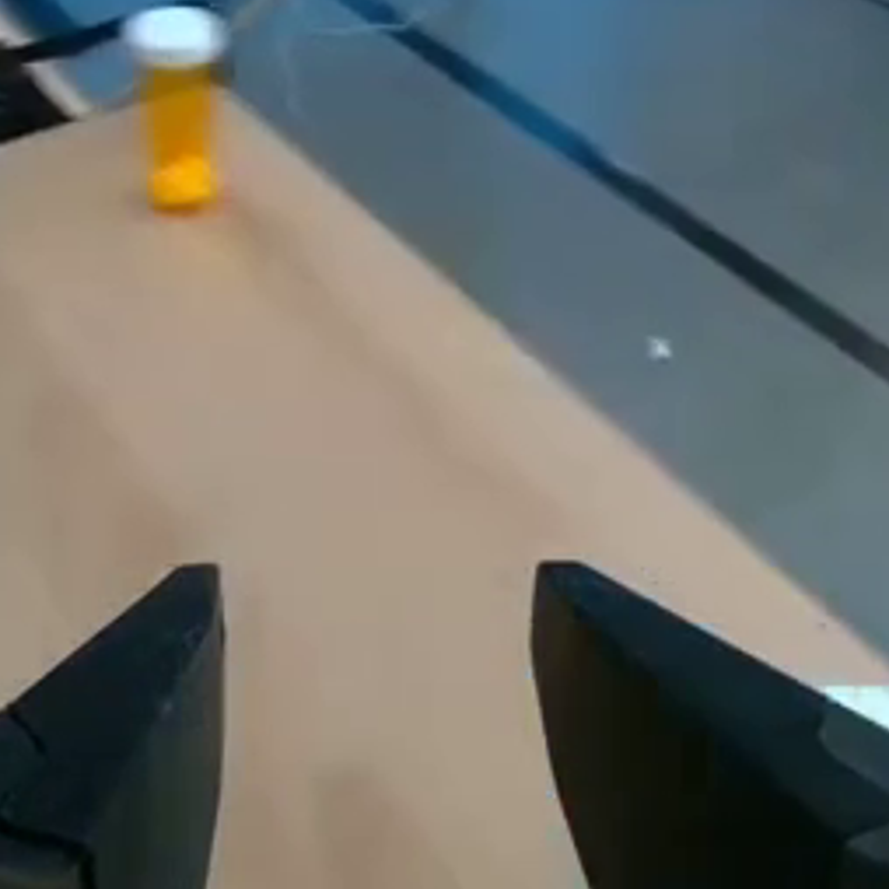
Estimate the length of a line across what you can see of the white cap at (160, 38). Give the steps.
True size ≈ 3.1 cm
Edges: (124, 38), (225, 38)
Size in the image = 225 - 124 = 101 px
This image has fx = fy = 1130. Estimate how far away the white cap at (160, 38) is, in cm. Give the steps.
Depth = focal length * true size / size in the image = 1130 * 3.1 / 101 = 34.7 cm
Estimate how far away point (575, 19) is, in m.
2.508
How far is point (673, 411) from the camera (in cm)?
169.1
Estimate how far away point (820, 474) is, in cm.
161.5
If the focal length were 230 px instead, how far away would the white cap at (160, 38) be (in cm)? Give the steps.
Depth = focal length * true size / size in the image = 230 * 3.1 / 101 = 7.1 cm
